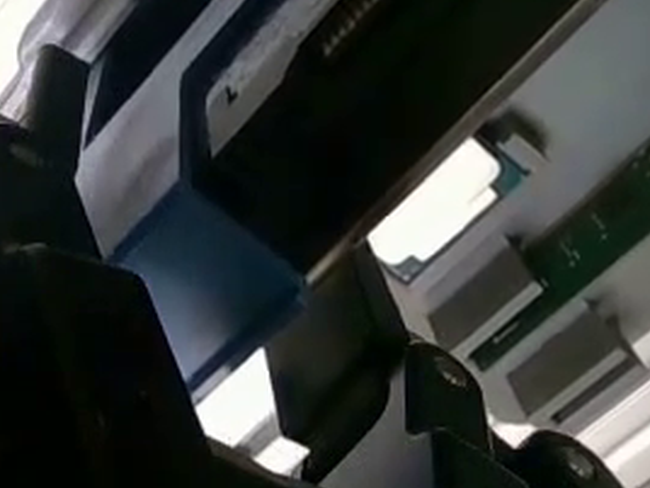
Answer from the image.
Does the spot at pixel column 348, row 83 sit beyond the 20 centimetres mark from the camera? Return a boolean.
false
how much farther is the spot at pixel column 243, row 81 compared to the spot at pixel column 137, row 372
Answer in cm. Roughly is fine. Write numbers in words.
three centimetres
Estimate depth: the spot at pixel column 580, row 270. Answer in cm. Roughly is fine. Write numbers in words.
twenty-eight centimetres
